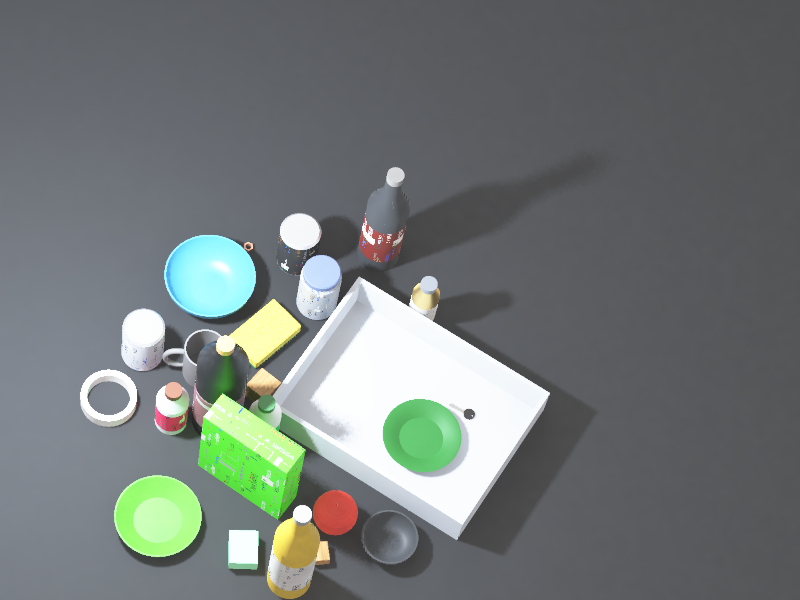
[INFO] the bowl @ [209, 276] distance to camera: 16.0 ft
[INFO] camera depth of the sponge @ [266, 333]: 15.8 ft
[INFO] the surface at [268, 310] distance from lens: 15.9 ft
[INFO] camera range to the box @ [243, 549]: 15.2 ft
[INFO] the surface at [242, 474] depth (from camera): 15.2 ft
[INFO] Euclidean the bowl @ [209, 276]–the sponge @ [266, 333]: 0.5 ft
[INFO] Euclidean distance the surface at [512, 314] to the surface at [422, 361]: 0.6 ft
